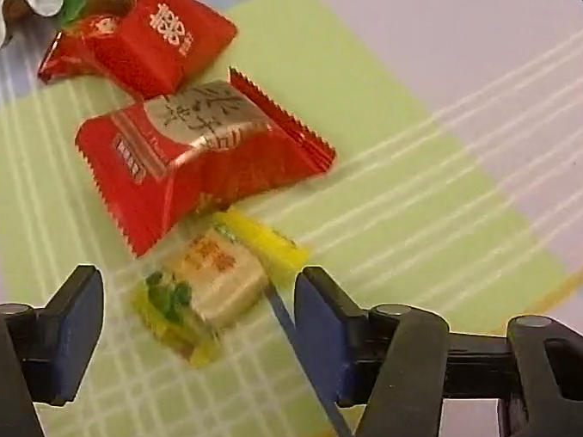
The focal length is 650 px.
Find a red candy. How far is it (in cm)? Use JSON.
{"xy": [205, 147], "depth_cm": 17.9}
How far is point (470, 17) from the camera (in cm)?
24.1
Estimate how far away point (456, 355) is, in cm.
8.4
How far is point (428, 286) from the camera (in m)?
0.169
